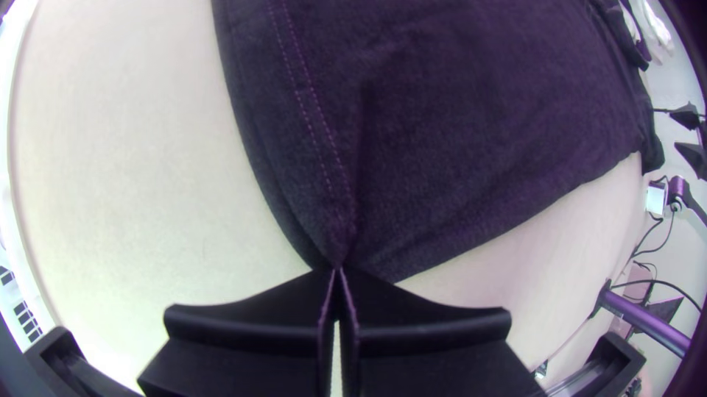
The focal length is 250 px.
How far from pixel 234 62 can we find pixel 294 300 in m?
0.099

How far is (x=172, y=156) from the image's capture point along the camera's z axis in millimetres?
97

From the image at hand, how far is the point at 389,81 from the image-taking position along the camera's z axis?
0.105m

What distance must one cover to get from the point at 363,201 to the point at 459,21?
0.386 feet

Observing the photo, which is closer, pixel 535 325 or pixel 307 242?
pixel 307 242

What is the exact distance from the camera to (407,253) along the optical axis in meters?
0.118

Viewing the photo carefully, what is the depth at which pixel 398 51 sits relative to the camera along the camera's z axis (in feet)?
0.336

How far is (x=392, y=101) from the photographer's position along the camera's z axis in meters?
0.107

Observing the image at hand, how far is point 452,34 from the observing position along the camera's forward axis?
0.342 ft

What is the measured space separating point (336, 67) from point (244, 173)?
6.2 cm

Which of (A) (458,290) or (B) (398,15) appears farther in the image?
(A) (458,290)

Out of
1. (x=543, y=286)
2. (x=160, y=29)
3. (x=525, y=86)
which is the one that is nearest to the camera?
(x=160, y=29)

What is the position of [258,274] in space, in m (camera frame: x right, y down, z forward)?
(-0.036, 0.033, 0.112)

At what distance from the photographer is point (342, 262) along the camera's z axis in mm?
113

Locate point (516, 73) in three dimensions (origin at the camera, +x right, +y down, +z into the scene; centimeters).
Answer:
(11.5, -8.3, 11.5)

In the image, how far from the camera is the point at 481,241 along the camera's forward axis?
0.411ft

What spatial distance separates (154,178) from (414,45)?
14.1cm

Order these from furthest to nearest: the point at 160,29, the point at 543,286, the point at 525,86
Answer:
the point at 543,286 > the point at 525,86 > the point at 160,29

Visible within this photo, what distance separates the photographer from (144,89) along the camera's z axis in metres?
0.087

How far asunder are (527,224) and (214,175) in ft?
0.604

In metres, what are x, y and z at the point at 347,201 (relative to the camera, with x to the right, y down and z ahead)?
(0.005, -0.001, 0.109)

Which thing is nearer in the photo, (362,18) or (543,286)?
(362,18)

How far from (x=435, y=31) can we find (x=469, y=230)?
10.8 centimetres
